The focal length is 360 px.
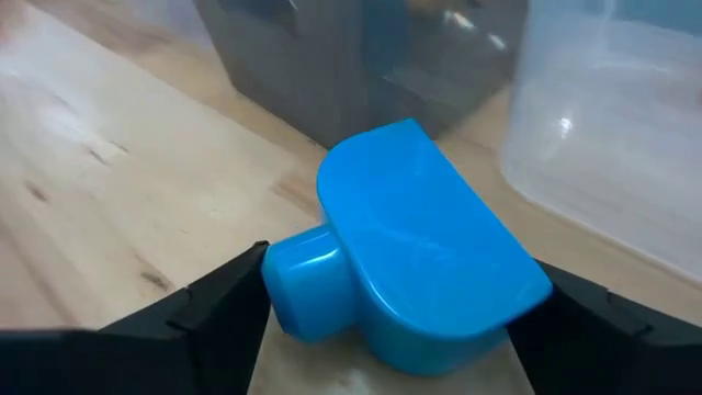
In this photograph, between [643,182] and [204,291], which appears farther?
[643,182]

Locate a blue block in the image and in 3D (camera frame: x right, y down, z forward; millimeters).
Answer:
(411, 247), at (14, 11, 81)

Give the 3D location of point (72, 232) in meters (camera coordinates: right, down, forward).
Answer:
(-0.106, 0.012, 0.134)

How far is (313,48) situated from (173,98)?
0.355 ft

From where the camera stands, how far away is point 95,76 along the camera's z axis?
0.684 ft

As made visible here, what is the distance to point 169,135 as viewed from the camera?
6.71 inches

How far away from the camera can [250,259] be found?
3.63 inches

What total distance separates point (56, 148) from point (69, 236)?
0.199 feet

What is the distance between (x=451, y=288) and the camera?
2.95 inches

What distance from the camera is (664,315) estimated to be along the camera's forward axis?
0.06m

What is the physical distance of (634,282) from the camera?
0.11 m

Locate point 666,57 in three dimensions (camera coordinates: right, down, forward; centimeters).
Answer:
(17.6, -7.9, 19.8)

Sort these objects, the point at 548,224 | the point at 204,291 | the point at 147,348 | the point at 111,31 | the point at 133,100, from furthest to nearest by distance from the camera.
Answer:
1. the point at 111,31
2. the point at 133,100
3. the point at 548,224
4. the point at 204,291
5. the point at 147,348

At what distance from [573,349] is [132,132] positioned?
194 mm

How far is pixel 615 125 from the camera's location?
16.4 centimetres

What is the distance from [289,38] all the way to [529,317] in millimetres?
114

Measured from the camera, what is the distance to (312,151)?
159 millimetres

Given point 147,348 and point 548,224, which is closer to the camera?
point 147,348
